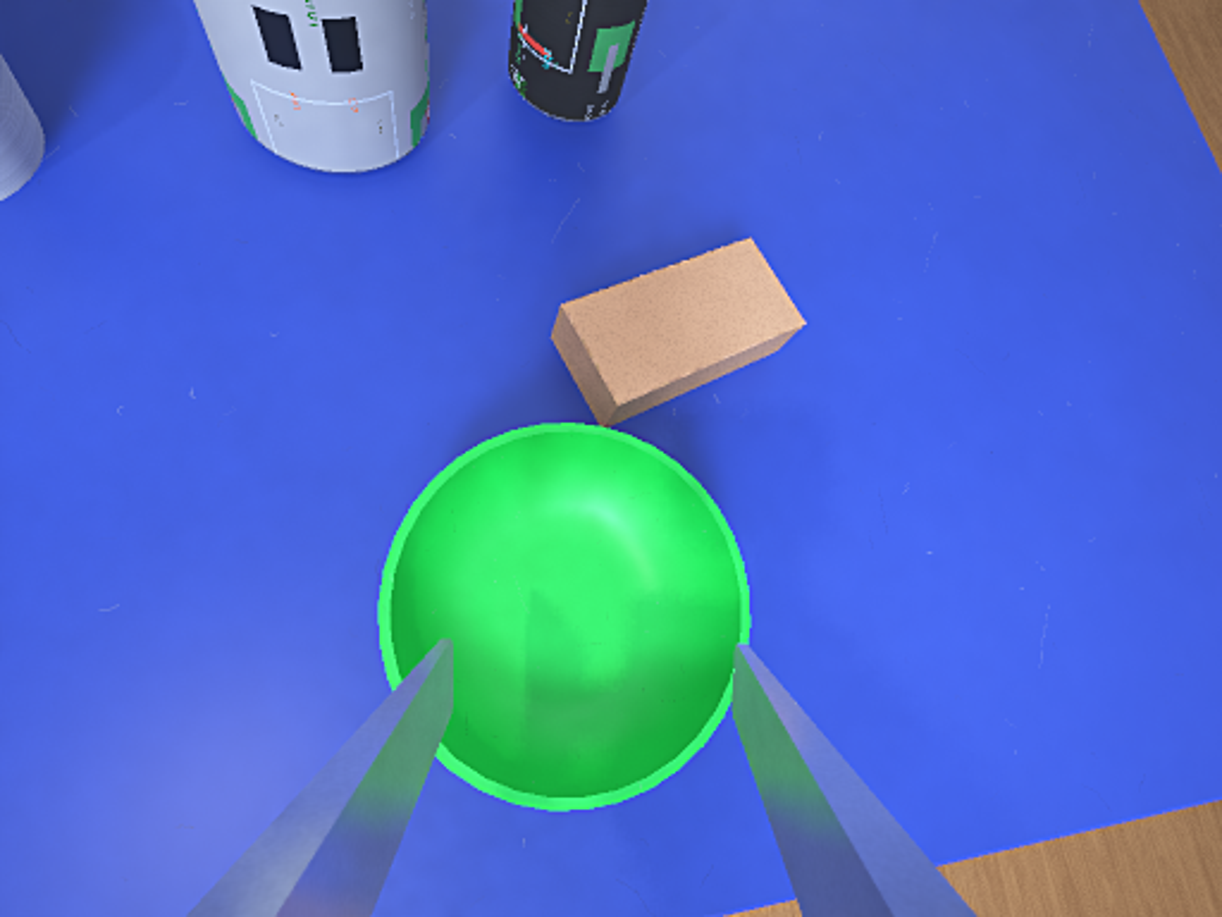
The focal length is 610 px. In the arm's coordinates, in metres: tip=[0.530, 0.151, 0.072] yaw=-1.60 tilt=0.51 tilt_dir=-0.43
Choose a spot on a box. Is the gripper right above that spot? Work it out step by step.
Box: at (674, 330)
Going straight down, the gripper lands at: (546, 670)
Offset right in the image ≈ 0.038 m
Offset up in the image ≈ 0.121 m
Image right, in the arm's axes = (cos(yaw), sin(yaw)) = (cos(-1.60), sin(-1.60)) = (-0.029, -1.000)
Image up, in the arm's axes = (-sin(yaw), cos(yaw)) = (1.000, -0.029)
Move = offset right × image right + offset up × image up = 0.038 × (-0.029, -1.000) + 0.121 × (1.000, -0.029) = (0.120, -0.042) m
Target = tip + move = (0.530, 0.151) + (0.120, -0.042) = (0.650, 0.109) m
Distance to move = √(0.120² + (-0.042)²) = 0.127 m
Lined up (within 0.02 m)? 0.127 ≥ 0.02, so no
